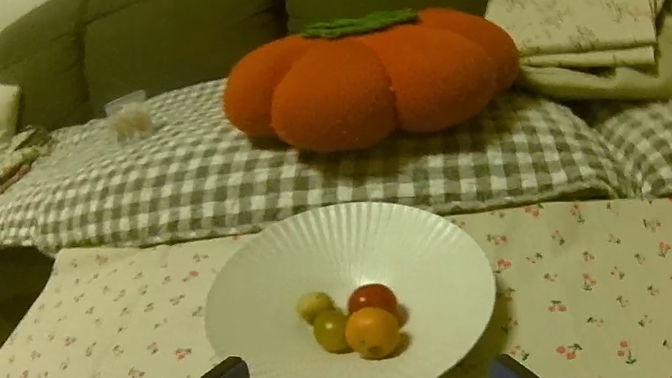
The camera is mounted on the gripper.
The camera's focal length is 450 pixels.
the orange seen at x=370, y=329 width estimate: 0.04m
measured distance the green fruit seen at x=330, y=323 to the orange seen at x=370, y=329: 0.04m
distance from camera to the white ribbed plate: 0.38m
